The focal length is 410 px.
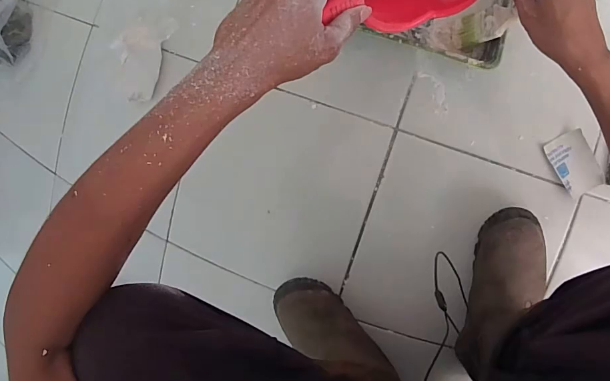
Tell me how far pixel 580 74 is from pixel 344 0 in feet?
0.709

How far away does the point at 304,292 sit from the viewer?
0.580 m

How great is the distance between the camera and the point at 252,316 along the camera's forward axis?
0.656m

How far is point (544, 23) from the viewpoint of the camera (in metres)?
0.284

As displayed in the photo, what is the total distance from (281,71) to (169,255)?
1.619 feet

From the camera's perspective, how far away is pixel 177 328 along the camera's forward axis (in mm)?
296

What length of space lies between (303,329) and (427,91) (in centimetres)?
38.5

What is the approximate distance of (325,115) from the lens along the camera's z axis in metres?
0.595

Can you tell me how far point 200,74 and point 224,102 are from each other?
1.27 inches

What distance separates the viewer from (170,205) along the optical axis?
0.668 metres

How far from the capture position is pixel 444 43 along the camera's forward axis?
51.8 cm

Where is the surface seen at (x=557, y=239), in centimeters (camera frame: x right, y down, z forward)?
(37.1, 8.8, 53.3)

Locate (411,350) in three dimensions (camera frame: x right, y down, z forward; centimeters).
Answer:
(14.3, 24.0, 56.1)

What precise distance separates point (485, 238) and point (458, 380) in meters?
0.203

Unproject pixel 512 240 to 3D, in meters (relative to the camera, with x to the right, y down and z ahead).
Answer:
(0.263, 0.073, 0.483)

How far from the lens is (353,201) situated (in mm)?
601

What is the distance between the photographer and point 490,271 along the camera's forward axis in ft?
1.638
